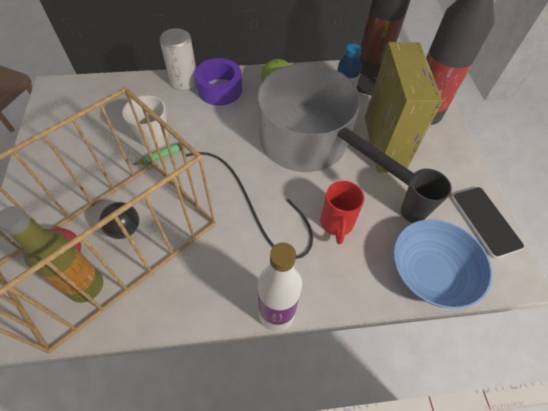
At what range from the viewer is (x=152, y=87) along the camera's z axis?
0.916 metres

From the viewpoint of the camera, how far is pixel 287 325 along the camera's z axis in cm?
60.4

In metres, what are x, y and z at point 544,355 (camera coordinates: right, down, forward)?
(1.030, 0.573, 1.462)

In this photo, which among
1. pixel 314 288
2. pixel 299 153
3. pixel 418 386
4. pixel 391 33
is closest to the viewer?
pixel 314 288

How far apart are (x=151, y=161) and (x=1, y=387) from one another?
1.170 m

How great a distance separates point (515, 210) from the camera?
1.809 metres

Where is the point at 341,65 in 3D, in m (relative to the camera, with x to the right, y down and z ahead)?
(0.144, -0.299, 0.820)

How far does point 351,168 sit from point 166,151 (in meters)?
0.386

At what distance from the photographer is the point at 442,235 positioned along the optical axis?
69.3 centimetres

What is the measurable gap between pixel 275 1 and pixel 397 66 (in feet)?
1.820

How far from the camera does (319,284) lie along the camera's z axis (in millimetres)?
665

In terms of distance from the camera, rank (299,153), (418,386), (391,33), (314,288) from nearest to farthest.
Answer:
(314,288) < (299,153) < (391,33) < (418,386)

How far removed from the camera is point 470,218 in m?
0.735

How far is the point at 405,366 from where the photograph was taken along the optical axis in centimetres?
142.8

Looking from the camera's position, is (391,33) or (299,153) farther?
(391,33)

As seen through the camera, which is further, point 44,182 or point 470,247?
point 44,182

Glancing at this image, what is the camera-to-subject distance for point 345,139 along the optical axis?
69.9 cm

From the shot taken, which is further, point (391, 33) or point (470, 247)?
point (391, 33)

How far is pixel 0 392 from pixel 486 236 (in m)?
1.614

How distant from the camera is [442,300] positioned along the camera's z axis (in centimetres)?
64.0

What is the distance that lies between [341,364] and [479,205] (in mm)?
911

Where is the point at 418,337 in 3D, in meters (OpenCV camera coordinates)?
(0.561, 0.511, 1.487)

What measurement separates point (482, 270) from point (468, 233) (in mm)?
66
